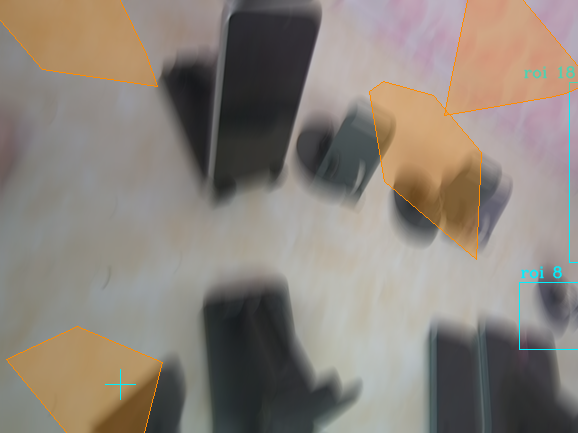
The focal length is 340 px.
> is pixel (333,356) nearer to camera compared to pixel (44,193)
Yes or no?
No.
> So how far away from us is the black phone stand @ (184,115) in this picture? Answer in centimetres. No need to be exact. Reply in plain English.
Roughly 31cm from the viewpoint.
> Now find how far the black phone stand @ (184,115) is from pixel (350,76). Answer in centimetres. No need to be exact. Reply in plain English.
I'd say 23cm.
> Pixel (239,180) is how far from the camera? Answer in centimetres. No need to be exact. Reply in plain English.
Depth: 30cm.
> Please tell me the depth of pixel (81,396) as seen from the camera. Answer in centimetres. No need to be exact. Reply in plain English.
Somewhere near 24cm.
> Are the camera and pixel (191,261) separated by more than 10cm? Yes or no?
Yes.
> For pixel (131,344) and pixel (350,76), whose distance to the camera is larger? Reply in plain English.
Pixel (350,76) lies farther out.
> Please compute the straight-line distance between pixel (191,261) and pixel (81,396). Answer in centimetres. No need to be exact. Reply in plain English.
About 10cm, straight-line.
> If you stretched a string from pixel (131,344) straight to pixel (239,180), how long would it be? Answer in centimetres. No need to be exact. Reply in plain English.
I get 14cm.
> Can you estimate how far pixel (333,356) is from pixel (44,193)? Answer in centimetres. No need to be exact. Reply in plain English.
Best guess: 26cm.
